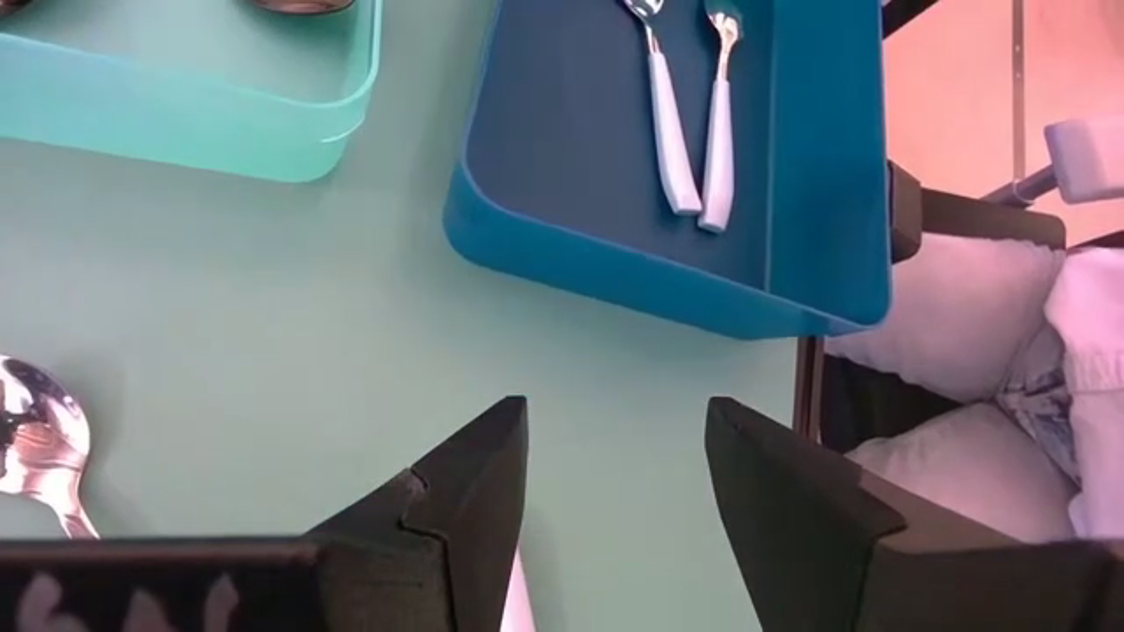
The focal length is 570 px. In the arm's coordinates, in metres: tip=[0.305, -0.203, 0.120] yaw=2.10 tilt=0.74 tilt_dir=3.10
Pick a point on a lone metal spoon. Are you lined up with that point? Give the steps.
Lone metal spoon: pixel (43, 438)
Where the gripper would land if it went straight down: (450, 447)
Gap right in the image ≈ -0.121 m
Gap up in the image ≈ 0.000 m
Image right, in the arm's axes = (cos(yaw), sin(yaw)) = (cos(2.10), sin(2.10)) = (-0.505, 0.863)
Image up, in the arm's axes = (-sin(yaw), cos(yaw)) = (-0.863, -0.505)
Move = gap right × image right + gap up × image up = -0.121 × (-0.505, 0.863) + 0.000 × (-0.863, -0.505) = (0.061, -0.104) m
Goal = tip + move = (0.305, -0.203) + (0.061, -0.104) = (0.366, -0.307) m
Distance to move = √(0.061² + (-0.104)²) = 0.121 m
Lined up (within 0.02 m)? 0.121 ≥ 0.02, so no
